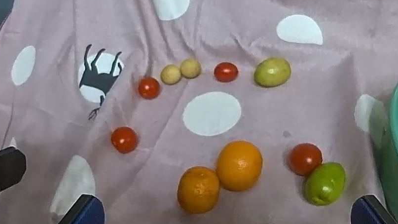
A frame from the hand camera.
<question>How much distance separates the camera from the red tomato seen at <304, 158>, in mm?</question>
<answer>273 millimetres</answer>
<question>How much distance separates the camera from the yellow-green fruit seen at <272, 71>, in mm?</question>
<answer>362 millimetres</answer>
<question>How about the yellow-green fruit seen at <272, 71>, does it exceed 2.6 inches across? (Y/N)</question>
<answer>N</answer>
